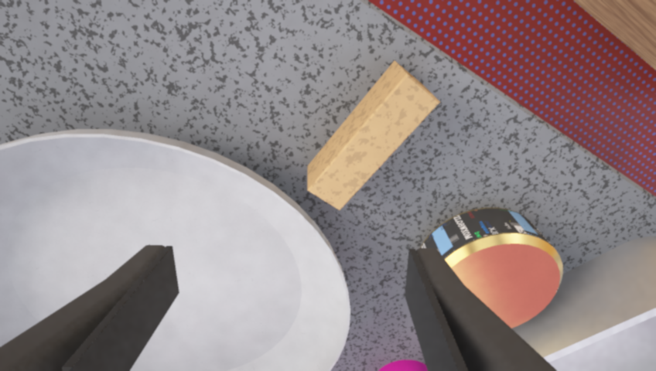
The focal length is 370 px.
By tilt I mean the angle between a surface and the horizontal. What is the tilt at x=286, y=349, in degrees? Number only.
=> 20
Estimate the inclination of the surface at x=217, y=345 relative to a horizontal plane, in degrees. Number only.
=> 0
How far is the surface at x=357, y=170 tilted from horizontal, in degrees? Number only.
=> 0
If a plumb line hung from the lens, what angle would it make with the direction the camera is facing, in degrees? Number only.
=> 30
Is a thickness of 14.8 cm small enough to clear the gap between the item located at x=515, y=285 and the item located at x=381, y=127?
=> no
